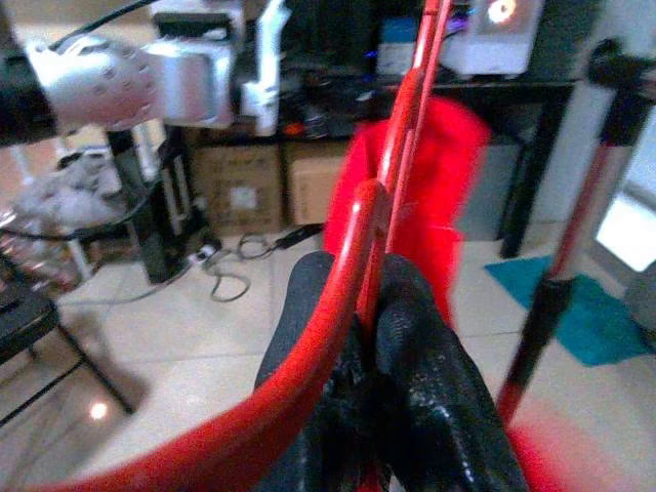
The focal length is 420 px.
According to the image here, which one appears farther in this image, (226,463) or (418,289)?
(418,289)

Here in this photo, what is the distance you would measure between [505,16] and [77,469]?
60.24 inches

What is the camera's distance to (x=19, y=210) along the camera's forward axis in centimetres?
128.6

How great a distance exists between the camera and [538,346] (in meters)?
0.412

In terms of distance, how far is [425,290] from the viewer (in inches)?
2.96

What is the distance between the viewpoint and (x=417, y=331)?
6.5 cm

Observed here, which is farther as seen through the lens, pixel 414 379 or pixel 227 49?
pixel 227 49

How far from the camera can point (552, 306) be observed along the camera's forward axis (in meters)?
0.383

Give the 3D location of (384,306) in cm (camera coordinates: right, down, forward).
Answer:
(1.0, 1.2, 7.1)

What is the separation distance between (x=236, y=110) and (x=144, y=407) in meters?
0.980

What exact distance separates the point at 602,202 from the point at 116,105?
0.378m

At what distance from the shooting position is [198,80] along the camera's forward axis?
287 mm

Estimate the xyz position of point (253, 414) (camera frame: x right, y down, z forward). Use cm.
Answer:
(-1.0, 2.3, 5.4)

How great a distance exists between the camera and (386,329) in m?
0.067

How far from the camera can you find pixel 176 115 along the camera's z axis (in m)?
0.296

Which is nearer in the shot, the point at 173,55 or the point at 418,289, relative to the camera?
the point at 418,289

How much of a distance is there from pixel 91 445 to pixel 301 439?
1.143 m
